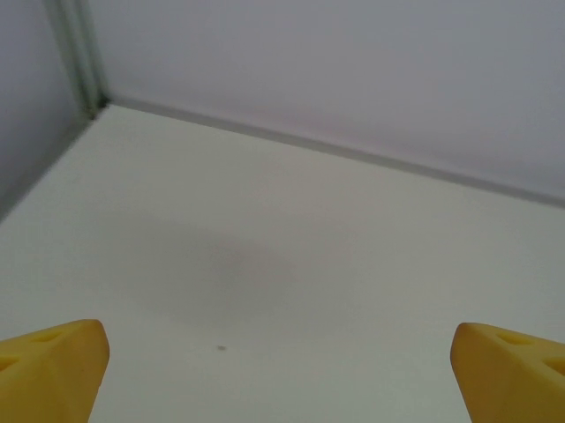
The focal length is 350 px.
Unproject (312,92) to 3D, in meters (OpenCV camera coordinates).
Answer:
(0.044, -0.155, 0.449)

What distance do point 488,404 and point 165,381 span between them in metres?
0.237

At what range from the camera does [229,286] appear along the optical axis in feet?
1.036

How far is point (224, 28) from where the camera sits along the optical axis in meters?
0.404

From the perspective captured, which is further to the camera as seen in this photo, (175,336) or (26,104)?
(26,104)

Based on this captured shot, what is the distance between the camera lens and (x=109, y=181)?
14.48 inches

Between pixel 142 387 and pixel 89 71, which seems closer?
pixel 142 387

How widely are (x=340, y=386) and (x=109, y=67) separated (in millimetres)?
480

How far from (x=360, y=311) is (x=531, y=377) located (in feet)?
0.873

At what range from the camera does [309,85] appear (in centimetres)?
44.3

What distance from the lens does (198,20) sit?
0.402m

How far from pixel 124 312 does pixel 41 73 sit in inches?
12.24

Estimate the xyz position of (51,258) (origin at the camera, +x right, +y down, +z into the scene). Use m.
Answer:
(-0.201, 0.041, 0.302)

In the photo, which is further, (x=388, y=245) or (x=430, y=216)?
(x=430, y=216)

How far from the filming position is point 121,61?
45.8cm

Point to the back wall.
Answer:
(353,71)

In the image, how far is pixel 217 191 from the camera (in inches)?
15.25

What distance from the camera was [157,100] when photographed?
0.483 m
